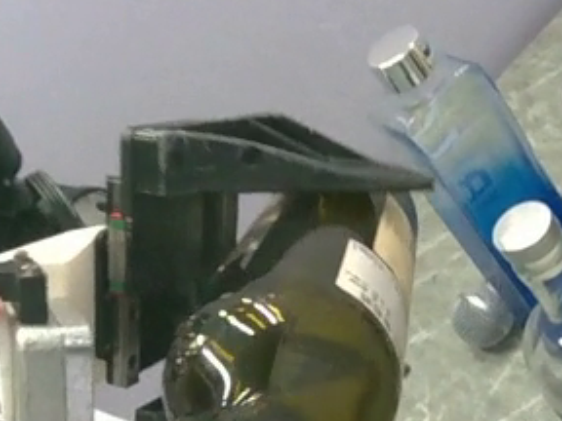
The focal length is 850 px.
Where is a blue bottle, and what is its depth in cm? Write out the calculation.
Location: (447, 114)
Endpoints: (435, 188), (521, 135)
Span in the image = sqrt((521 - 435)**2 + (188 - 135)**2) = 101 px
Physical span ~ 6.3 cm
Depth = focal length * physical span / span in the image = 850 * 6.3 / 101 = 53.0 cm
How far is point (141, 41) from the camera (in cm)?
78.5
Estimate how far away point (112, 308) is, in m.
0.317
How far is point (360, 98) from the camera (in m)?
0.916
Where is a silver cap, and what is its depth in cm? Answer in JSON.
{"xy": [402, 55], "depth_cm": 47.2}
